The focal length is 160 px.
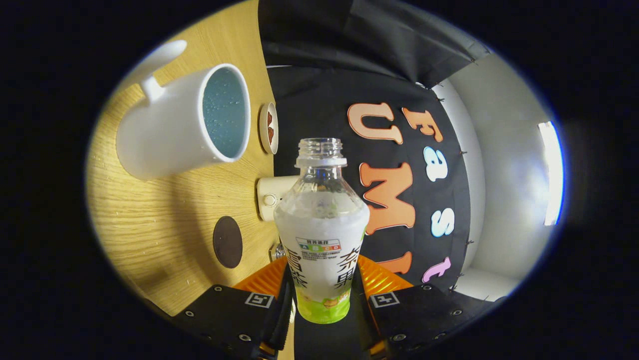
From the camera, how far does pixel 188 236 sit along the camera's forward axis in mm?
122

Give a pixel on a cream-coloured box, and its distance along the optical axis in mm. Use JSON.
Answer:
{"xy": [272, 198], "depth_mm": 333}

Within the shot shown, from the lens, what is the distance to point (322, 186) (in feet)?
0.287

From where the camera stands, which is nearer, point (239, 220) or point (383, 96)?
point (239, 220)

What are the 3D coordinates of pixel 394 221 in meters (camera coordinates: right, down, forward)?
(0.309, 0.177, 0.659)

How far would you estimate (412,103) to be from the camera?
0.808 m

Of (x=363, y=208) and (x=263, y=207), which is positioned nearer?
(x=363, y=208)

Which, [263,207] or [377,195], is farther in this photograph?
[377,195]

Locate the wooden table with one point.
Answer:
(150, 225)

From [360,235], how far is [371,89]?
3.220 ft

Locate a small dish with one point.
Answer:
(269, 127)

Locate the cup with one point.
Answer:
(179, 123)

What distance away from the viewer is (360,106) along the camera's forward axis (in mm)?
727

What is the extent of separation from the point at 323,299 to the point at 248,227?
239 millimetres

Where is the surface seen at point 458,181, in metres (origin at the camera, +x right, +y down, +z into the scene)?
(0.886, -0.037, 0.811)

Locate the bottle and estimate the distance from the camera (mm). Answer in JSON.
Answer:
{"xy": [322, 235], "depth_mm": 76}

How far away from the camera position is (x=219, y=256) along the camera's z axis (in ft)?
0.547

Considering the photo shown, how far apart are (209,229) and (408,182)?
76.3 cm

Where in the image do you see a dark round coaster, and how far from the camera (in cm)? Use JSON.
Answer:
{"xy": [228, 242], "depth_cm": 19.7}

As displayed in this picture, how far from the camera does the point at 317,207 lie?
0.080 metres

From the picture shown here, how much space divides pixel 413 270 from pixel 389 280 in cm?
84.5

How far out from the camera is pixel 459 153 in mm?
869

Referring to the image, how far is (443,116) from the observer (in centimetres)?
89.1
